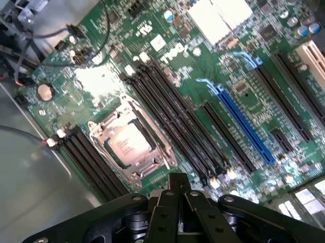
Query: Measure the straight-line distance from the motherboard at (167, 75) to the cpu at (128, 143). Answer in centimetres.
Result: 8.9 centimeters
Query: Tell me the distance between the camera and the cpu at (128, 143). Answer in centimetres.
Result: 23.1 centimeters
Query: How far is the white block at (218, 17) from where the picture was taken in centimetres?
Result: 18.2 centimeters
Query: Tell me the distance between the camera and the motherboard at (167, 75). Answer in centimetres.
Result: 21.2 centimeters
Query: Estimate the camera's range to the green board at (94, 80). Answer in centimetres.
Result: 23.2 centimeters
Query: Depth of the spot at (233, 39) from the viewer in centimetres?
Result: 19.3 centimeters
